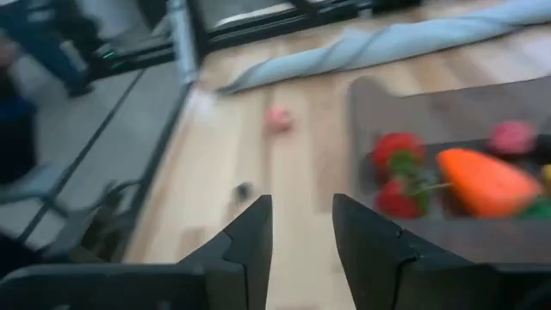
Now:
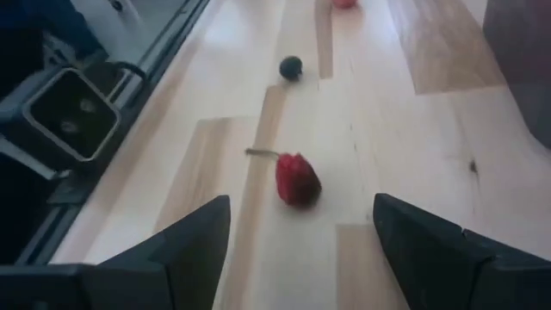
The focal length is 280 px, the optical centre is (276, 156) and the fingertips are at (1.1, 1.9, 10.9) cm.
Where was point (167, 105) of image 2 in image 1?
[160, 213]
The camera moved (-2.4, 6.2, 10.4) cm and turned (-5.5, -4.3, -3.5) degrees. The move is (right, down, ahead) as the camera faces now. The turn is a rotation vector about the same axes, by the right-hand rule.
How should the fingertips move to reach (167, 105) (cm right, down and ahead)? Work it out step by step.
Same point in image 1: (160, 213)
Lens distortion: small
Corrected for the turn = (160, 213) rotated by (5.5, 4.3, 3.5) degrees = (183, 178)
Shift in y = 178 − 105 = 73 px
Pixels from centre = 178 − 156 = 22 px
Depth = (focal length × move down − pixels from centre × move ahead) / shift = (280 × 6.2 − 22 × 10.4) / 73 = (1736 − 228.8) / 73 = 1507.2 / 73 = 20.6 cm
Right of the camera = (x − centre x) × depth / focal length = (167 − 276) × 20.6 / 280 = -8.0 cm
Down from the camera = (y − centre y) × depth / focal length = (105 − 156) × 20.6 / 280 = -3.8 cm
From the fingertips = (right, down, depth) − fingertips = (-8.0, -3.8, 20.6) − (1.1, 1.9, 10.9) = (-9.1, -5.7, 9.7) cm
Would closing now pinch that exact spot? no
